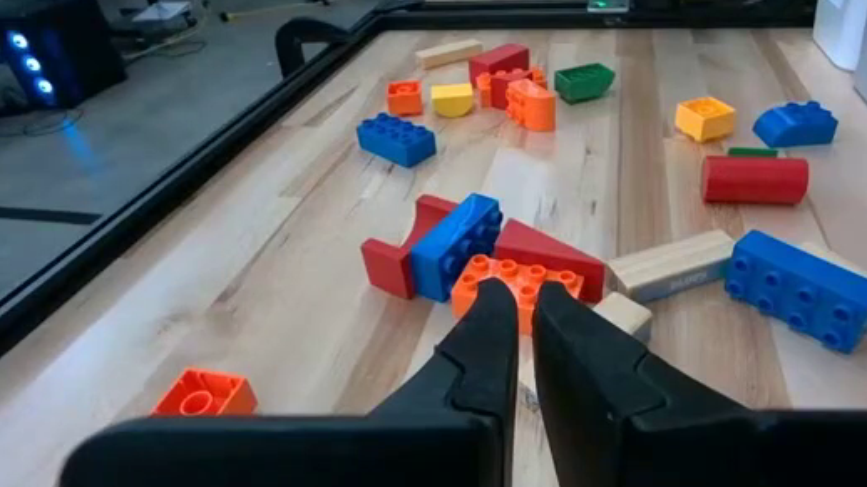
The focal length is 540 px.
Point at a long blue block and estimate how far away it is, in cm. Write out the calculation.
Position in the image: (805, 292)
Endpoints: (784, 320), (815, 257)
Size in the image = sqrt((815 - 784)**2 + (320 - 257)**2) = 70 px
Physical size ~ 3.5 cm
Distance from the camera = focal length * physical size / size in the image = 540 * 3.5 / 70 = 27.0 cm
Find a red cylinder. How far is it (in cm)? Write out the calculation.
Position in the image: (742, 178)
Endpoints: (702, 178), (807, 181)
Size in the image = sqrt((807 - 702)**2 + (181 - 178)**2) = 105 px
Physical size ~ 6.3 cm
Distance from the camera = focal length * physical size / size in the image = 540 * 6.3 / 105 = 32.4 cm
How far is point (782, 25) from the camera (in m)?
0.615
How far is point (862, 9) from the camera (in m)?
0.476
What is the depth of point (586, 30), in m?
0.645
